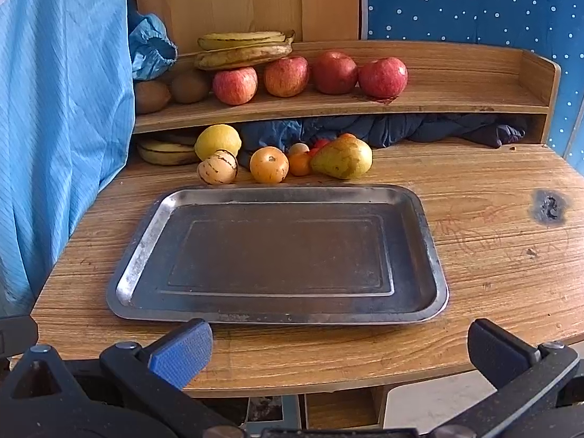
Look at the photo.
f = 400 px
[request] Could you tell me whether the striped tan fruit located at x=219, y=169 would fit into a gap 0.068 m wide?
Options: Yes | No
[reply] Yes
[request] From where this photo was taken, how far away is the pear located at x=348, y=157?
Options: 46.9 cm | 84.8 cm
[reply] 46.9 cm
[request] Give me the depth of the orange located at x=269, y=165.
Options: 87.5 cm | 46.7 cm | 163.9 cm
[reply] 46.7 cm
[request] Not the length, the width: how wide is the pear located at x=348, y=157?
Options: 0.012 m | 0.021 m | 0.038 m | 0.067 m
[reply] 0.067 m
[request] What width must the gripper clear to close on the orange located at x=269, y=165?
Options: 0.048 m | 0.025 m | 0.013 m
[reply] 0.048 m
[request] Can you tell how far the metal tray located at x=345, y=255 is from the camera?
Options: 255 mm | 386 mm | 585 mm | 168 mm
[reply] 386 mm
